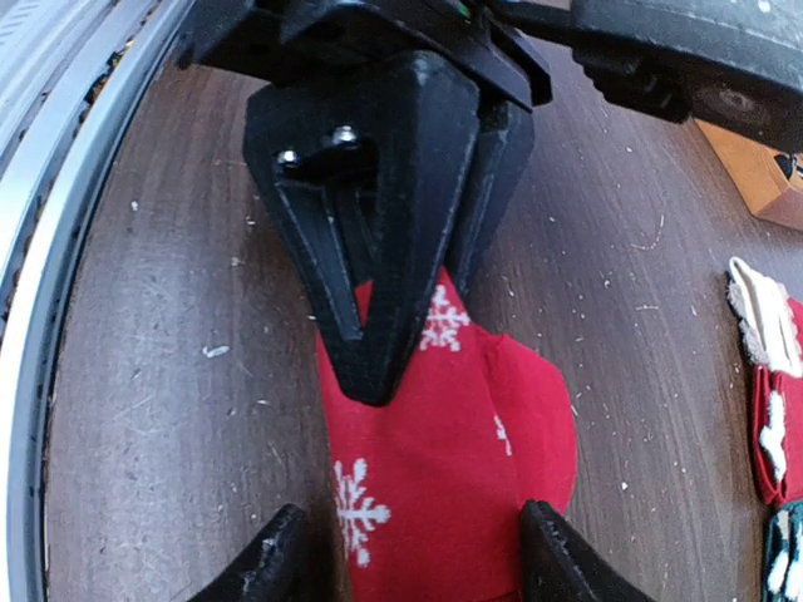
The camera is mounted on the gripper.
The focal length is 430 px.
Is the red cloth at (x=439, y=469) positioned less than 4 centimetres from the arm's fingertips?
yes

